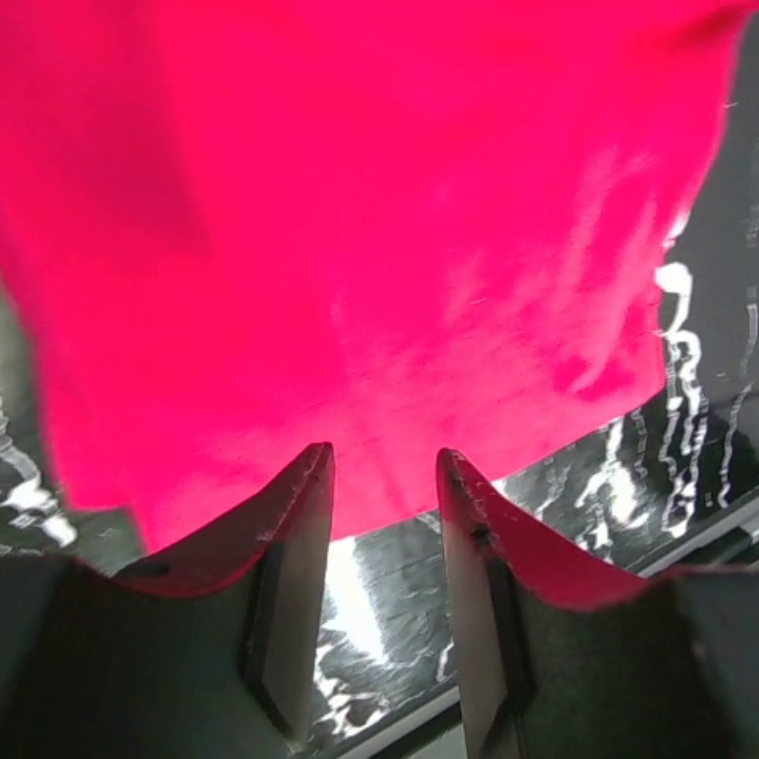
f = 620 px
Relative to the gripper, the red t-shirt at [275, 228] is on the left.
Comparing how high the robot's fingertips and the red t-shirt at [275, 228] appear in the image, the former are lower.
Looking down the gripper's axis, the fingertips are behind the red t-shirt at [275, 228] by 2.4 in.
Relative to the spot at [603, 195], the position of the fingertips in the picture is lower.
